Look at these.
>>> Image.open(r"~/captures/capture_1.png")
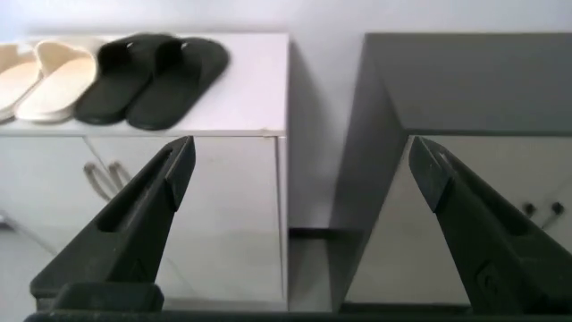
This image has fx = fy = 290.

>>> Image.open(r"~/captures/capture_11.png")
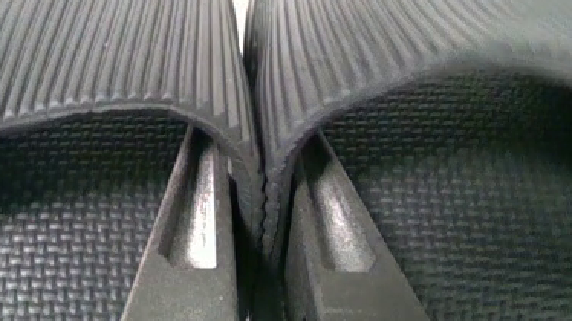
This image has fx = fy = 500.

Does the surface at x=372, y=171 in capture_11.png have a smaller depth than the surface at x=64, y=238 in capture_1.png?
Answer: Yes
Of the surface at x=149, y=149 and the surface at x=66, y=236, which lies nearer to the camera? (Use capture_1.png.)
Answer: The surface at x=149, y=149
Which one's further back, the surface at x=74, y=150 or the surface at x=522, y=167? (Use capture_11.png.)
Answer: The surface at x=522, y=167
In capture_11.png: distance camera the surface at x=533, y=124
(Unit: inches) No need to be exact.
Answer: Roughly 5 inches
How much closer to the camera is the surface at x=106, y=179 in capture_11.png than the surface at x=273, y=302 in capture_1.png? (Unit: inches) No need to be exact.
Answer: 29 inches
